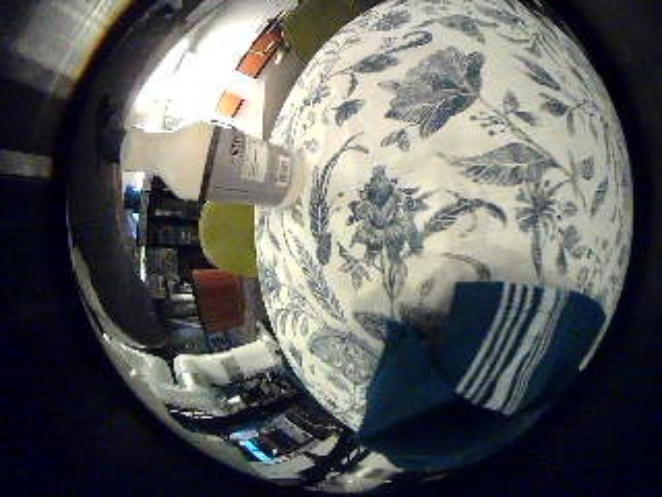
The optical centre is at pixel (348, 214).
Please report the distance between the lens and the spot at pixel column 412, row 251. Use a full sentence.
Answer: From where the picture was taken, the spot at pixel column 412, row 251 is about 0.111 m away.
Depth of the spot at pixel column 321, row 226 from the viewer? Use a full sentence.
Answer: From where the picture was taken, the spot at pixel column 321, row 226 is about 0.166 m away.
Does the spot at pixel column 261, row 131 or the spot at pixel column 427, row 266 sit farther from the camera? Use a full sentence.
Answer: Given the spot at pixel column 261, row 131 and the spot at pixel column 427, row 266, the farther one from the lens is the spot at pixel column 261, row 131.
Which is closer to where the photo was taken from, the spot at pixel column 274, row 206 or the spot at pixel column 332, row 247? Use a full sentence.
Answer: Between the spot at pixel column 274, row 206 and the spot at pixel column 332, row 247, the lens is nearest to the spot at pixel column 332, row 247.
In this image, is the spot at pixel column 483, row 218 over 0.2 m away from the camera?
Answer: No.
